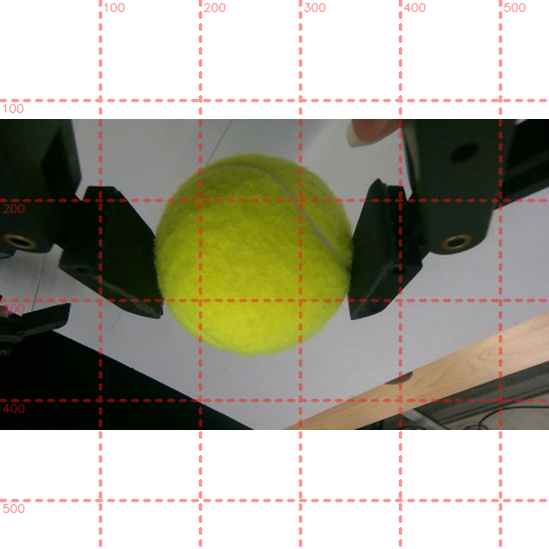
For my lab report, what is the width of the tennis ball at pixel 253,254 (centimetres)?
Maybe 6.8 cm.

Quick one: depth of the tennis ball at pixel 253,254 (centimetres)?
Somewhere near 8.3 cm.

